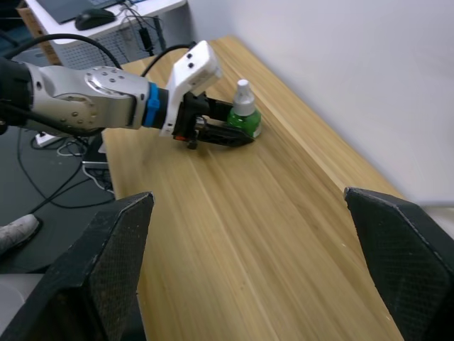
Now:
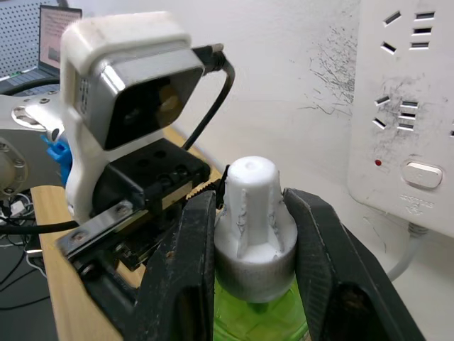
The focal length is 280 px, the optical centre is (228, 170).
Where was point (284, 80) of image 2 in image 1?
out of view
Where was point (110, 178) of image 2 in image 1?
moved
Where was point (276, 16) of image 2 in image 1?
out of view
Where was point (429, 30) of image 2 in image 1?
out of view
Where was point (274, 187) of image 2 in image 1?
moved
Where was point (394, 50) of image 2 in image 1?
out of view
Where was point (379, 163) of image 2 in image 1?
out of view
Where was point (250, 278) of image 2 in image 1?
moved
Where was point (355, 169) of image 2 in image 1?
out of view
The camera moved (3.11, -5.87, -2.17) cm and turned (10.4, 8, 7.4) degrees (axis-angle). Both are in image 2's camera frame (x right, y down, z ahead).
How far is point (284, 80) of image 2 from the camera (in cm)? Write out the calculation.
Match in image 1: out of view, so can't triangulate
Depth ~ 27.4 cm
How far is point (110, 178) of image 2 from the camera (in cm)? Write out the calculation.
Match in image 1: it moved, so can't triangulate
Depth ~ 12.6 cm
